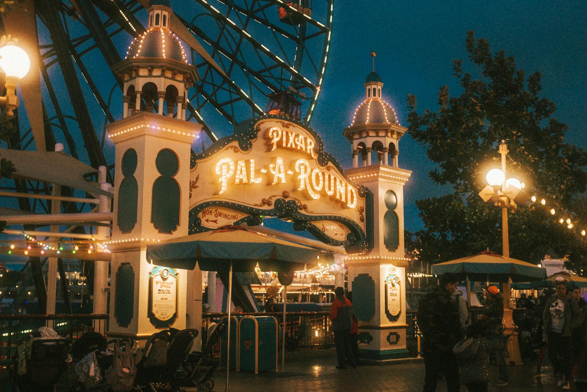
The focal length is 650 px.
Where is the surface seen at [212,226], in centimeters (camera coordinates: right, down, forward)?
(-169, 62, 1352)

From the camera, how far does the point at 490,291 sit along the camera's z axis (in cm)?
1292

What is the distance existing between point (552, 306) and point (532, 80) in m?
13.2

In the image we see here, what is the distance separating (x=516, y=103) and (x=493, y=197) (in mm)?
8833

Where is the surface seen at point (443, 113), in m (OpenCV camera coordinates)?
(5.29, -2.93, 23.23)

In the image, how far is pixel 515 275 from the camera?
15390 millimetres

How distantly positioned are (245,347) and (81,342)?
18.1ft

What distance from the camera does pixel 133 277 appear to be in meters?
11.8

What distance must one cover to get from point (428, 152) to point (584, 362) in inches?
582

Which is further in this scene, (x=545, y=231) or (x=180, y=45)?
(x=545, y=231)

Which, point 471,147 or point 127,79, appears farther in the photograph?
point 471,147

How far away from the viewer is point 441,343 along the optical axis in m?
8.12

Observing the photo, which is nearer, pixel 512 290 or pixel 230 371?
pixel 230 371

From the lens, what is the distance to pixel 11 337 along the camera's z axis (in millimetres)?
17595

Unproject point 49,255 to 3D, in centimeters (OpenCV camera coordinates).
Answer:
(-632, 155, 1675)

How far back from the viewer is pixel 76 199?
51.6ft

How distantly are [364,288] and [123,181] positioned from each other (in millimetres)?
7316

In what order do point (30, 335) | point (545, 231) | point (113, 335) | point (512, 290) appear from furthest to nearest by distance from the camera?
1. point (512, 290)
2. point (545, 231)
3. point (113, 335)
4. point (30, 335)

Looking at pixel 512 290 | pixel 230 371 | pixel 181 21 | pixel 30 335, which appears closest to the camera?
pixel 30 335

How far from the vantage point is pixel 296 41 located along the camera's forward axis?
30.7 metres

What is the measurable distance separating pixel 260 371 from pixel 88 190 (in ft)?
19.3

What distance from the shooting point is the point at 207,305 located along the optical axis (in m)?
24.7

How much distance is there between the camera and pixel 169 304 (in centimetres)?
1198
